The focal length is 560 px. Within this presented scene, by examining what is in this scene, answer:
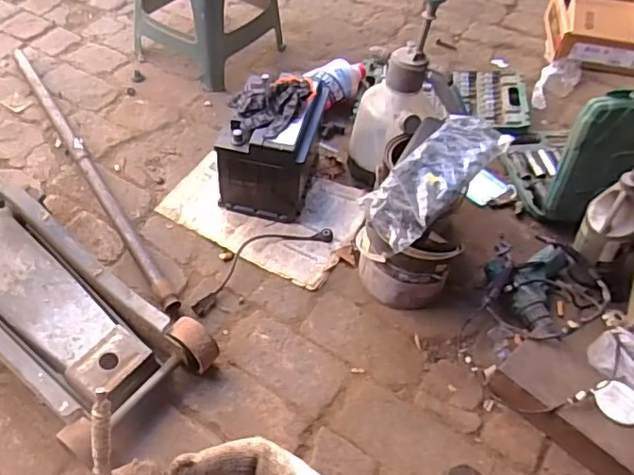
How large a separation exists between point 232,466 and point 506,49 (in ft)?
4.78

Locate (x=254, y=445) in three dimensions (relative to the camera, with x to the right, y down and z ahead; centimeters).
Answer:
(-3.3, 10.9, 29.0)

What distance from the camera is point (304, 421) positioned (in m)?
0.86

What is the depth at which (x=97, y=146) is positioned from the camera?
1195 mm

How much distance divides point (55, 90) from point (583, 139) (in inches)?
43.97

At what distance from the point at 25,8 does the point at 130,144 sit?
671 mm

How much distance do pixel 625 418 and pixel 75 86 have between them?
1.28 meters

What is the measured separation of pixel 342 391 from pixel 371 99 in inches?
21.56

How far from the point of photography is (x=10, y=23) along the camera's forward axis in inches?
57.69

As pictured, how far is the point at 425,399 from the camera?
3.000 ft

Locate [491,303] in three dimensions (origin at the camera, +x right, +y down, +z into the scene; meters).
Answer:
(0.287, 0.111, 0.988)

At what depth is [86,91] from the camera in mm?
1303

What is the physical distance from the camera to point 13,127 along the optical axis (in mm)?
1218

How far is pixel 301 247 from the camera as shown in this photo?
1.08 m

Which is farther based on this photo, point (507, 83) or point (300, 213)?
point (507, 83)

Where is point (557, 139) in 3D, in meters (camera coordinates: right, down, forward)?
(0.490, -0.203, 1.257)

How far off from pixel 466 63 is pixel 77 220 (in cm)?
100.5

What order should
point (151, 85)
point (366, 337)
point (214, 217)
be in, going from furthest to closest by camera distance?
point (151, 85) > point (214, 217) > point (366, 337)

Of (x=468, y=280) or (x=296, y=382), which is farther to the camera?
(x=468, y=280)

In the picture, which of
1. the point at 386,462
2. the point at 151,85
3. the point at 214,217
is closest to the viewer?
the point at 386,462

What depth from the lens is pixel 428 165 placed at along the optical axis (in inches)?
36.46

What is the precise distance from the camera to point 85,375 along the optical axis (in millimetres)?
798

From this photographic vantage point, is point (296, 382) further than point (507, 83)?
No
